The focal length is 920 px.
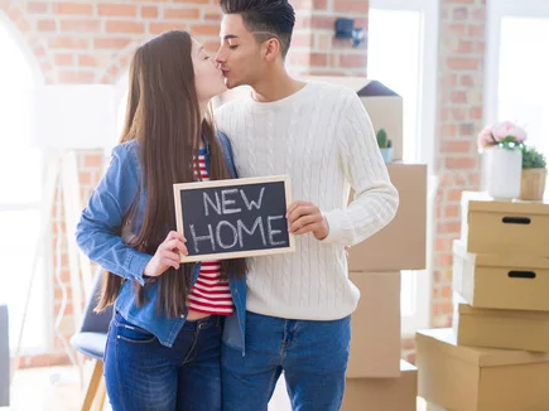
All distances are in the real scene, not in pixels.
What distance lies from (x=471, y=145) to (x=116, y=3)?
2133 millimetres

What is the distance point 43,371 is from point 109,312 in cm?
133

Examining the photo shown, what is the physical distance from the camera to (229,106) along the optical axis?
227 cm

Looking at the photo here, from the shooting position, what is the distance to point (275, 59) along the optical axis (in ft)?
7.02

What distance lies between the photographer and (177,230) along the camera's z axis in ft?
6.51

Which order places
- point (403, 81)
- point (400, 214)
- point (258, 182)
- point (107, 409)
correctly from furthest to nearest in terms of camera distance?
point (403, 81) > point (107, 409) > point (400, 214) > point (258, 182)

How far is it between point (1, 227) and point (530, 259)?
2.80 m

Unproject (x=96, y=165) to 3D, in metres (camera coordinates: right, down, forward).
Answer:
(-0.95, -0.21, 4.90)

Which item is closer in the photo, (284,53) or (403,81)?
(284,53)

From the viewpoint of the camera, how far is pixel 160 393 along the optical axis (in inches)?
79.6

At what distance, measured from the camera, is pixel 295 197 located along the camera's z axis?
2133mm

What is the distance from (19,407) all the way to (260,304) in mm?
2566

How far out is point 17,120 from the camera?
13.4 ft

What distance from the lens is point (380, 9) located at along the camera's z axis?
506 centimetres

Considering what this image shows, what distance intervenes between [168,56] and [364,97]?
135 cm

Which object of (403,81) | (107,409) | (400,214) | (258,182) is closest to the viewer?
(258,182)

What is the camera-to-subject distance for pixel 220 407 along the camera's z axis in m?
2.11

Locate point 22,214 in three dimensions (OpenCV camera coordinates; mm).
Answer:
(-1354, 51, 4909)

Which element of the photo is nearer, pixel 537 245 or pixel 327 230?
pixel 327 230

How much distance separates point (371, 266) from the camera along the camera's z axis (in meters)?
3.26

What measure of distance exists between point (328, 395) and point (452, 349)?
1440 mm

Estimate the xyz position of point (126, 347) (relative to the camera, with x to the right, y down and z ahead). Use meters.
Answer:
(-0.33, 0.31, 2.03)

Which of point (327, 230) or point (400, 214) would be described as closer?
point (327, 230)
